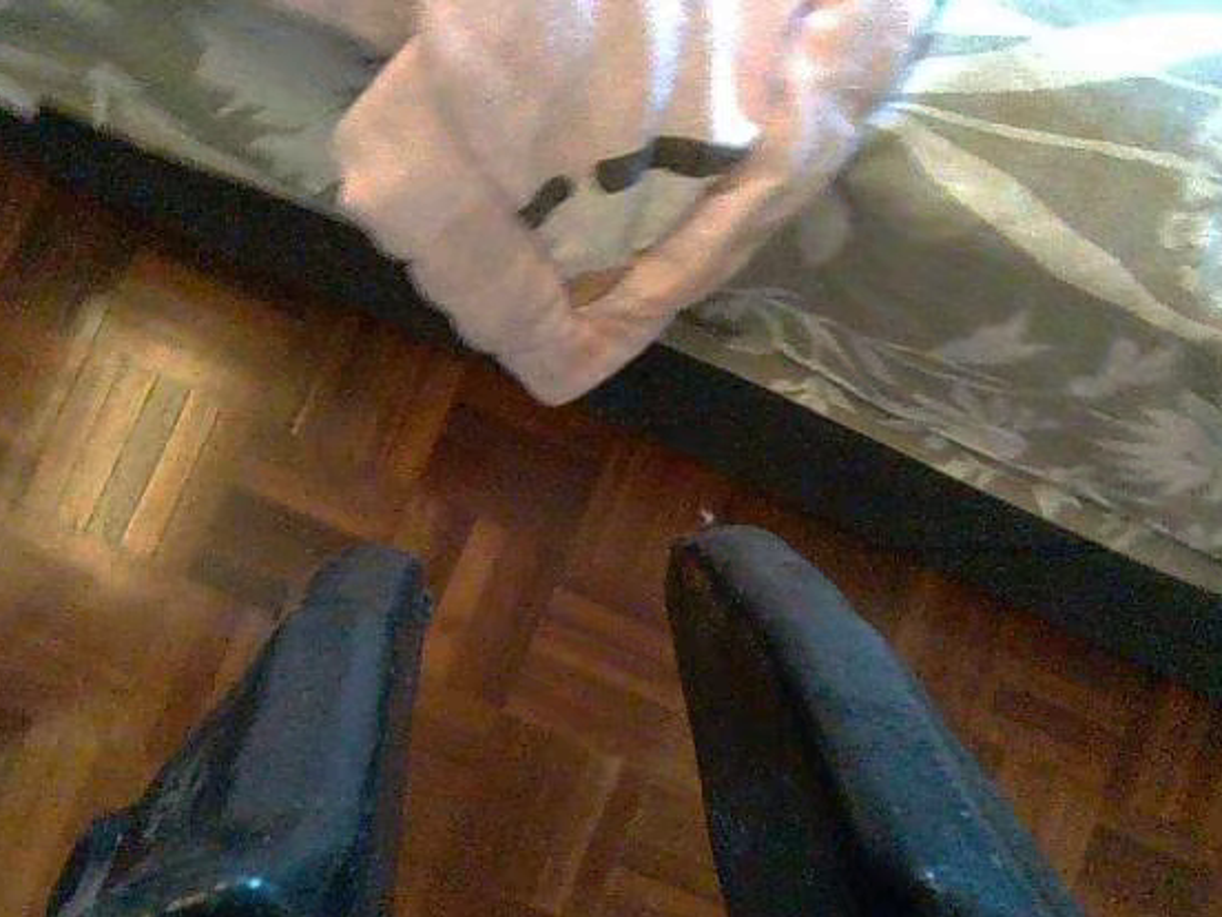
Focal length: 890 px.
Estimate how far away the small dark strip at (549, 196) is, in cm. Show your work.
True span ~ 2.1 cm
Endpoints: (525, 222), (567, 179)
Span in the image = sqrt((567 - 525)**2 + (222 - 179)**2) = 60 px
Depth = focal length * true span / span in the image = 890 * 2.1 / 60 = 31.1 cm
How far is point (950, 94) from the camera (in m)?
0.302
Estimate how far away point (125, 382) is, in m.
0.655
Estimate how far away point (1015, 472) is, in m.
0.533
